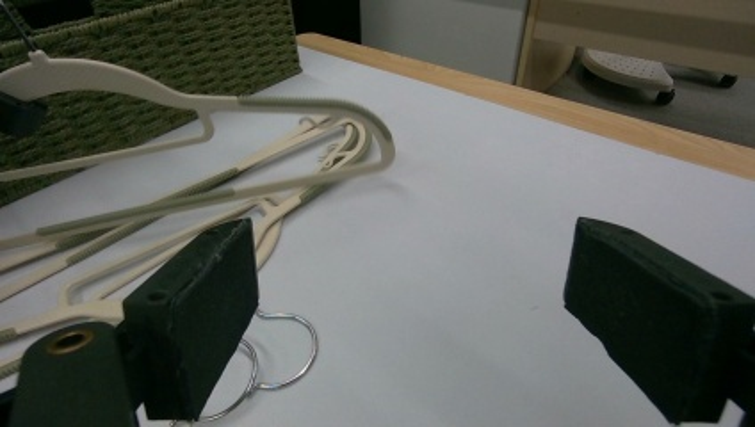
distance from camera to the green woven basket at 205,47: 422 millimetres
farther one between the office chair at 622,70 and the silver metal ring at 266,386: The office chair
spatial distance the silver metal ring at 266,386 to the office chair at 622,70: 1903 millimetres
